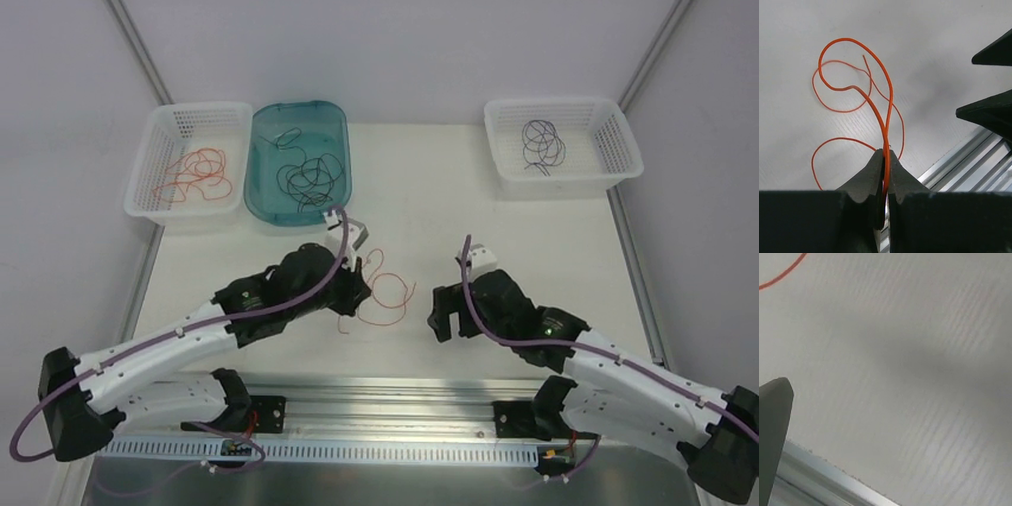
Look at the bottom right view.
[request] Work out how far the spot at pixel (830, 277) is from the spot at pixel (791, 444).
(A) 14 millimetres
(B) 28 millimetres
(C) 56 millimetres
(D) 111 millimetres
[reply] D
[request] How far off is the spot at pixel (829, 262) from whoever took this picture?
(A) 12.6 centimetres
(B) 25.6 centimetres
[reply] B
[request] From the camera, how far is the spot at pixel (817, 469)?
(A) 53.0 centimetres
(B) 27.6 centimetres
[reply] B
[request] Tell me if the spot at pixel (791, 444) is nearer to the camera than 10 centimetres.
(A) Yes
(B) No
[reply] B
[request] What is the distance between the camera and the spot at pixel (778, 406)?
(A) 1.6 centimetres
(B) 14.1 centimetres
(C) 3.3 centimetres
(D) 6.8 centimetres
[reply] B
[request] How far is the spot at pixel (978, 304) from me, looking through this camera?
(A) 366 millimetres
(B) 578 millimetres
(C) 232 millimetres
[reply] C
